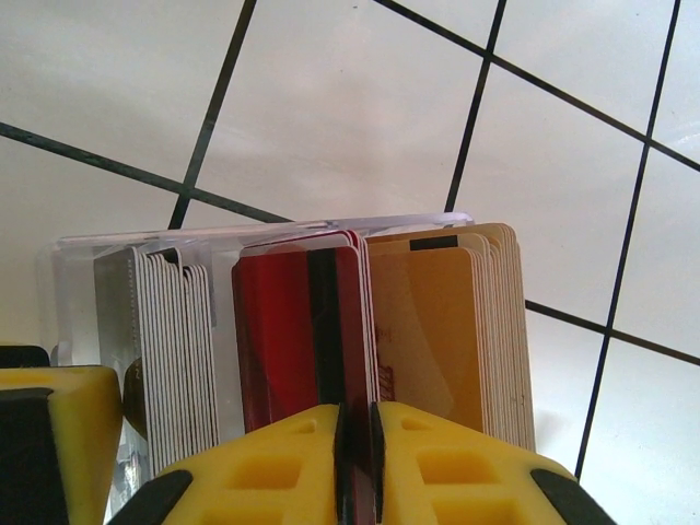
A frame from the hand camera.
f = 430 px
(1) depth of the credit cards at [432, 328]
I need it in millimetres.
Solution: approx. 99 millimeters
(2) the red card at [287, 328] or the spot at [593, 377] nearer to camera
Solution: the red card at [287, 328]
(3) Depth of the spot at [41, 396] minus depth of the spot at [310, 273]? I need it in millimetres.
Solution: approx. -27 millimeters
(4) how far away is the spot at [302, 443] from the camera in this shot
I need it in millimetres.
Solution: approx. 72 millimeters
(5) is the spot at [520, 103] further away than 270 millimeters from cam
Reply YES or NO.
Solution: NO
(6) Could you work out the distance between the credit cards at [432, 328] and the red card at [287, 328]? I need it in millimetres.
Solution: approx. 33 millimeters
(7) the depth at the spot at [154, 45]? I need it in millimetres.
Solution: approx. 147 millimeters
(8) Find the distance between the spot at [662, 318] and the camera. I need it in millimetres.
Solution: approx. 220 millimeters
